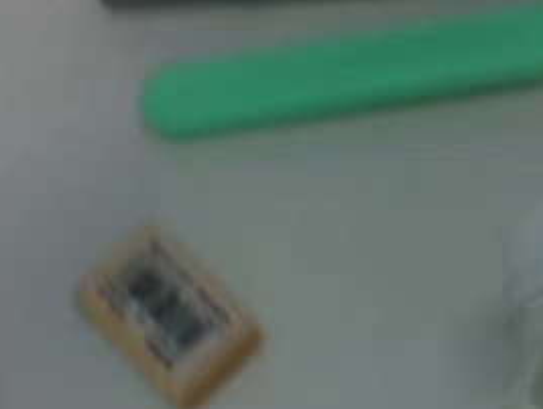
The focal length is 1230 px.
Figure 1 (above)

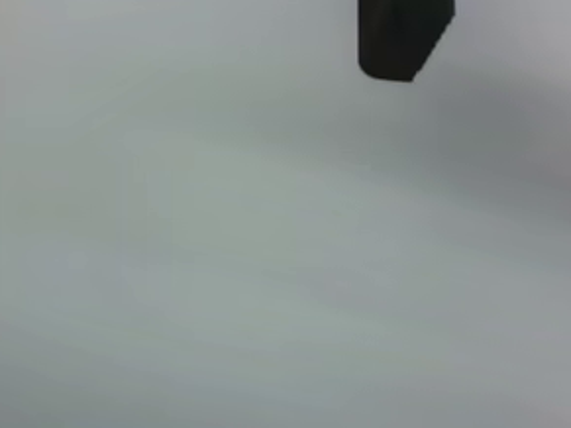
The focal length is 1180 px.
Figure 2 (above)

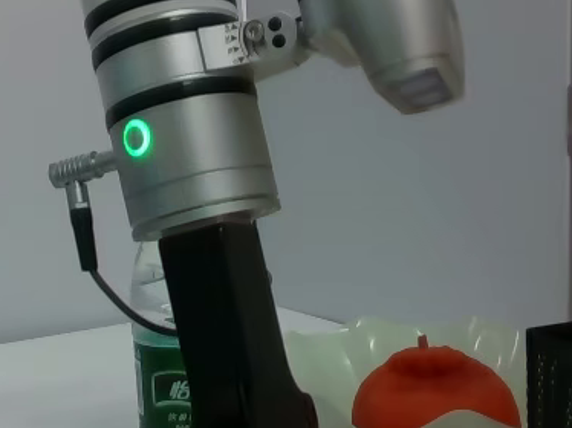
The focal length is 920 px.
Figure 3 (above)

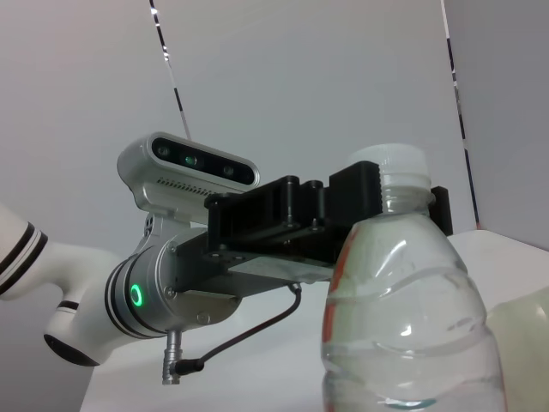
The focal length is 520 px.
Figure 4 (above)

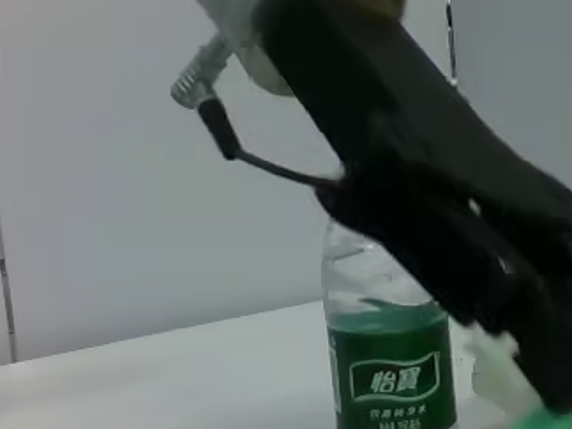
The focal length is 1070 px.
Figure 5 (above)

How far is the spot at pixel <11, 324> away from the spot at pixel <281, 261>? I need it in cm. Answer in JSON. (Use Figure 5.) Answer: {"value_cm": 22.7}
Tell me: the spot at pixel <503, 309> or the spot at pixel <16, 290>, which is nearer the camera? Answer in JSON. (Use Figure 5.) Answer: {"value": "spot at pixel <503, 309>"}
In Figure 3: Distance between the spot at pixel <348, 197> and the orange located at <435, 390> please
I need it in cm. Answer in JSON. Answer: {"value_cm": 40.4}
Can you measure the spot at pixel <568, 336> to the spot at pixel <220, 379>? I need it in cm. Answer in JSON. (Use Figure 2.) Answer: {"value_cm": 7.9}
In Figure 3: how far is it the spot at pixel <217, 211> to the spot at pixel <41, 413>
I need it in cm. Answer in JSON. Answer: {"value_cm": 40.5}
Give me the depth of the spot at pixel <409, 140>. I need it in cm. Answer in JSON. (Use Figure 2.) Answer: {"value_cm": 30.0}
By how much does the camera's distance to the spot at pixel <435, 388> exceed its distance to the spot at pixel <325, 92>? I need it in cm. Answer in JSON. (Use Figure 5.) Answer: {"value_cm": 15.8}
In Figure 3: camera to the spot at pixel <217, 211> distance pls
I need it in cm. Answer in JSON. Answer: {"value_cm": 31.0}
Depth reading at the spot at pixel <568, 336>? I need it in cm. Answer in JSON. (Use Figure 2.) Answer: {"value_cm": 27.1}
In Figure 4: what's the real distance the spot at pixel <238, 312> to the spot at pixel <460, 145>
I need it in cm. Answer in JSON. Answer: {"value_cm": 42.9}
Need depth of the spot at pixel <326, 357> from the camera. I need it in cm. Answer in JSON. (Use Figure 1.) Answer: {"value_cm": 24.6}
